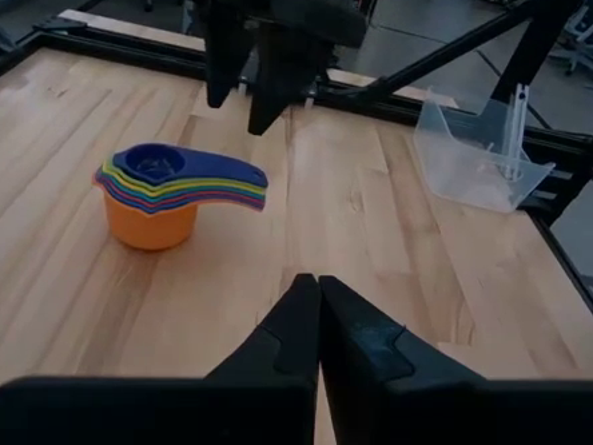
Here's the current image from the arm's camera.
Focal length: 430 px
Please compare the point at (241, 4) and the point at (396, 309) and say which is nearer to the camera. the point at (241, 4)
How far is the point at (518, 294) from me, looking through this camera (cm)? roughly 45.9 cm
Find which of the point at (227, 2) and the point at (345, 262) lies farther from the camera. the point at (345, 262)
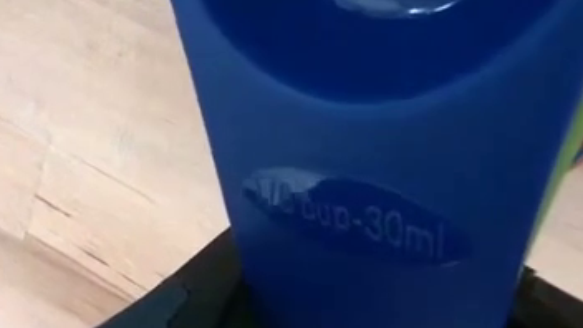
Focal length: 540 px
Please compare the point at (78, 2) and the point at (486, 325) and say which is nearer to the camera. the point at (486, 325)
How far is the point at (290, 65) from me, looking through this camera (cm)? roughly 6.4 cm
Find which of the point at (386, 207) and the point at (158, 2) lies farther from the camera. the point at (158, 2)
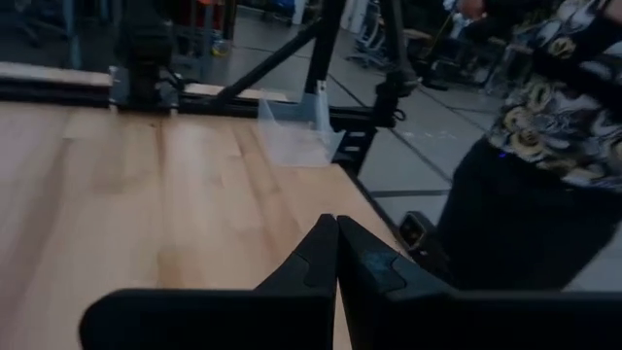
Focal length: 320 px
Please compare the point at (124, 147) and the point at (160, 79) and say which is nearer to the camera. the point at (124, 147)
How far is the point at (243, 205) from me, looking through this camera (cm)? roughly 47.3 cm
Find which of the point at (277, 240) and the point at (91, 288) lies farther from the camera. the point at (277, 240)
